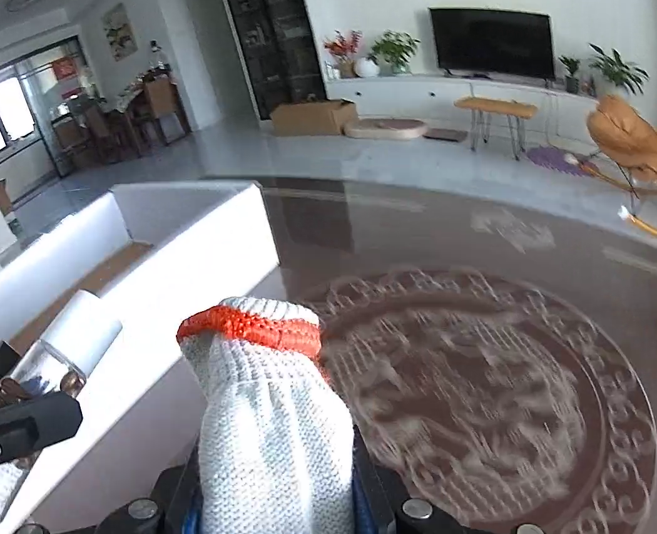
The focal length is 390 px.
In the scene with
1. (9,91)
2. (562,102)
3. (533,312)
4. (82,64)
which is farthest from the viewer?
(82,64)

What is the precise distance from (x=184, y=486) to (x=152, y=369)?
0.924ft

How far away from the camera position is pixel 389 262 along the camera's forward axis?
42.4 cm

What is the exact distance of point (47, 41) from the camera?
3638mm

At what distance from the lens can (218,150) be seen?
320.5 centimetres

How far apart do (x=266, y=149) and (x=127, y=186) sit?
250.8 cm

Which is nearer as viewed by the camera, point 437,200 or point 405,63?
point 437,200

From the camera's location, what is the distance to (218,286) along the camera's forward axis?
383 millimetres

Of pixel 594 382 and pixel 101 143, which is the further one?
pixel 101 143

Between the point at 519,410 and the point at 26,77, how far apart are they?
6.01 m

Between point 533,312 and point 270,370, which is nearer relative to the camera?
point 270,370

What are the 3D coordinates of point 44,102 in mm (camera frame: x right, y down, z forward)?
(-3714, -2507, 3903)

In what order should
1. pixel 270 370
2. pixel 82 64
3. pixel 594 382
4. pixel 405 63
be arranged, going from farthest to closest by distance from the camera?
pixel 82 64
pixel 405 63
pixel 594 382
pixel 270 370

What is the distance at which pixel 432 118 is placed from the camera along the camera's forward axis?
2623 millimetres

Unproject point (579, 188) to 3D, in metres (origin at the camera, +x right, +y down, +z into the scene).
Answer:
(1.340, -0.477, 1.712)

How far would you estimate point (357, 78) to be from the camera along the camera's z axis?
2.81 meters

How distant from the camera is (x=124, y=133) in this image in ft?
12.89

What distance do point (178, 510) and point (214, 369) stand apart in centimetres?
4.6

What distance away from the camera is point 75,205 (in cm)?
310.8

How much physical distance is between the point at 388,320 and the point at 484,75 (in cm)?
275.0

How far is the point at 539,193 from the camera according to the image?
5.518ft

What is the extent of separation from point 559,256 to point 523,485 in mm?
288

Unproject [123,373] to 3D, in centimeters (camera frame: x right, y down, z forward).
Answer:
(-17.8, 8.9, 29.2)
